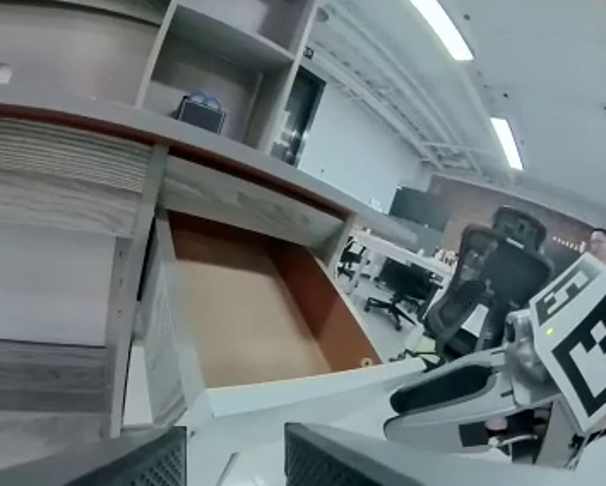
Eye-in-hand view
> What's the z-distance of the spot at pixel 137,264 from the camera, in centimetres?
18
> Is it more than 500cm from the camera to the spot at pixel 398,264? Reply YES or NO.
NO.
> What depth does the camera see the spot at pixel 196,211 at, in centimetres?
22
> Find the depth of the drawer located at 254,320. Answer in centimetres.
24
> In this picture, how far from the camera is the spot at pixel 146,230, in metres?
0.18
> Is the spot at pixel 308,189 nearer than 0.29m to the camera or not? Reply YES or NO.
YES.
